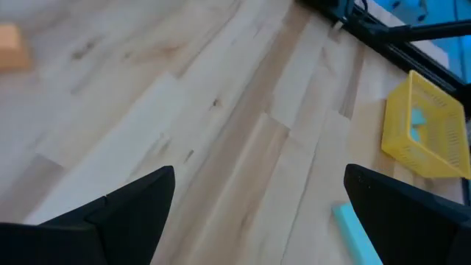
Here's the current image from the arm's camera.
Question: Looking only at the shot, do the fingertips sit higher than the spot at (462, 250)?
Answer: Yes.

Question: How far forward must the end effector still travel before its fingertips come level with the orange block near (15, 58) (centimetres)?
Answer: 13.7 centimetres.

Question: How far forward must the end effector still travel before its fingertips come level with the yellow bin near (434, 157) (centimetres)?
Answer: 19.5 centimetres.

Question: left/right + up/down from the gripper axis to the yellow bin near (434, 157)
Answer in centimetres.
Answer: Right: 25.6 centimetres and down: 8.2 centimetres.

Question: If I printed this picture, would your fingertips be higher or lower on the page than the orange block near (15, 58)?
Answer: Lower.

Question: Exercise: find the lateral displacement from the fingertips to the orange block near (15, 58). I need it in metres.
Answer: Left: 0.220 metres.

